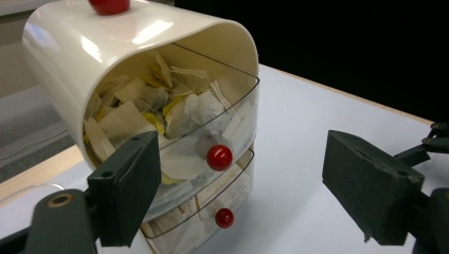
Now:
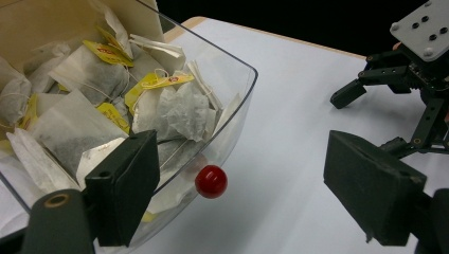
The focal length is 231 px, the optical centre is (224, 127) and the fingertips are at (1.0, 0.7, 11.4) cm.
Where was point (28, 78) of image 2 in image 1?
[100, 98]
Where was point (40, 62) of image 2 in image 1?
[110, 89]
